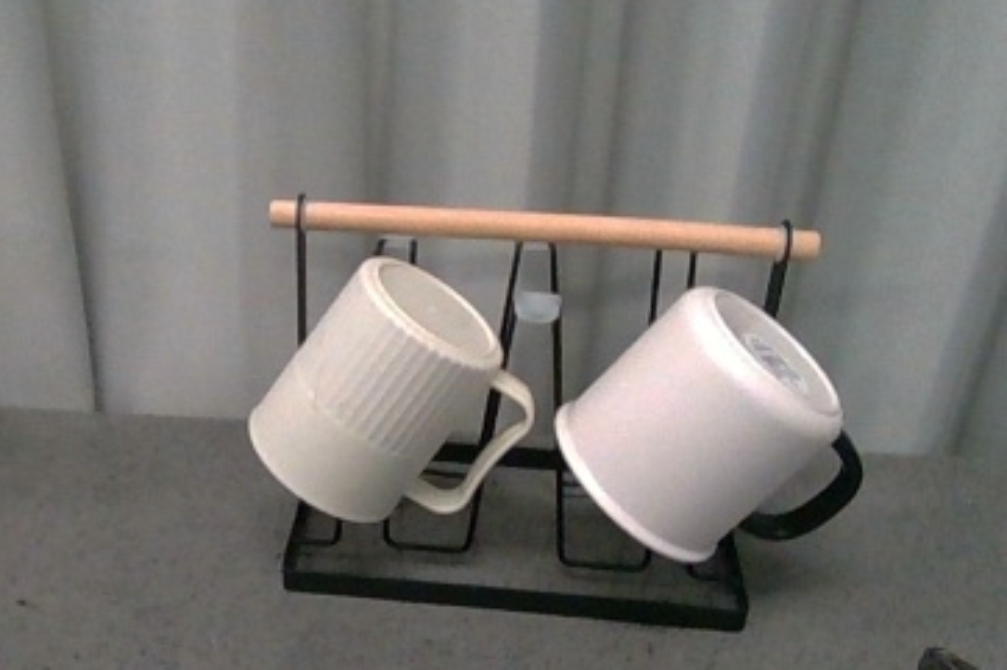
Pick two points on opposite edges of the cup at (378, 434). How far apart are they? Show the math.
Physical size ~ 11.3 cm
Edge pixels: (321, 511), (473, 308)
Apparent size = sqrt((473 - 321)**2 + (511 - 308)**2) = 254 px
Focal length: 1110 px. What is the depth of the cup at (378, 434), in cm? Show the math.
Depth = focal length * physical size / apparent size = 1110 * 11.3 / 254 = 49.4 cm
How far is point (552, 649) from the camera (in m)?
0.513
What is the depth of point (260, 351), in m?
0.664
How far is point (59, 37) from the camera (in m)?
0.593
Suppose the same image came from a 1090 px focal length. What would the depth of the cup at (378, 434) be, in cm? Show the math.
Depth = focal length * physical size / apparent size = 1090 * 11.3 / 254 = 48.5 cm
